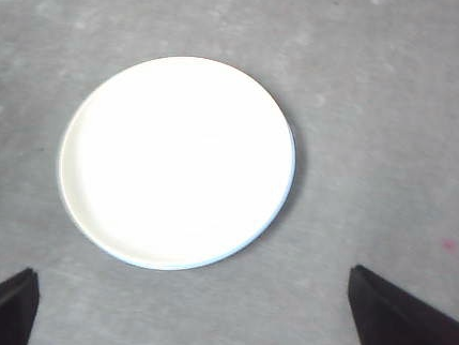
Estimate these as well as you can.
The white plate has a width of 8.1 inches.
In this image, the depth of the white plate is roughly 17.7 inches.
